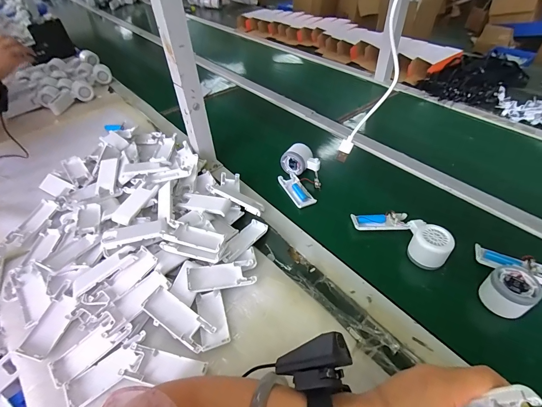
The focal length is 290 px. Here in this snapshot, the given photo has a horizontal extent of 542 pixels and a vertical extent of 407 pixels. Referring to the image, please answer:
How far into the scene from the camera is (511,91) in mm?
896

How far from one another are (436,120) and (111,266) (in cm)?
85.9

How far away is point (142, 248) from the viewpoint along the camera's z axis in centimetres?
46.4

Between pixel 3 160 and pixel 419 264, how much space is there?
101.0cm

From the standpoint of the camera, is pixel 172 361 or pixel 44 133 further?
pixel 44 133

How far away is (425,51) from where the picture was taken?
986 mm

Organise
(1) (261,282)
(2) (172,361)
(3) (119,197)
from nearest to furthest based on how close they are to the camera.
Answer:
(2) (172,361), (1) (261,282), (3) (119,197)

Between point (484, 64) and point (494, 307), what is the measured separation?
0.900m

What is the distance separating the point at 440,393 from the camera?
0.227 metres

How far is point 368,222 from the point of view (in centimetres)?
54.3

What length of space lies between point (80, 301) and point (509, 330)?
633 mm

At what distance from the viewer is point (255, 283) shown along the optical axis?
0.458 m

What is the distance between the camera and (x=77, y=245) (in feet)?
1.612

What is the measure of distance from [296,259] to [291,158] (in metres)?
0.247

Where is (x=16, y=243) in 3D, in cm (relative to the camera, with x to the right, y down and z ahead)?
(-45.4, 7.1, 52.4)

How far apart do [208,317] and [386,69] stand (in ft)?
3.059

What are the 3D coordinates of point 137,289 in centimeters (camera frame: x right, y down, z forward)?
(-19.7, 12.6, 43.3)

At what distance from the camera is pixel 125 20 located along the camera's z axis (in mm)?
2044

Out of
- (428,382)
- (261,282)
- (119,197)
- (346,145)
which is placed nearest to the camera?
(428,382)

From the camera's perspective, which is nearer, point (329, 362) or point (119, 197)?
point (329, 362)

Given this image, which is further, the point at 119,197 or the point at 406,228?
the point at 119,197

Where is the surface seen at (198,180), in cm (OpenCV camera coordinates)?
(-15.2, -4.7, 61.9)

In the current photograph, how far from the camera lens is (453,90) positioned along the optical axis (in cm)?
89.3
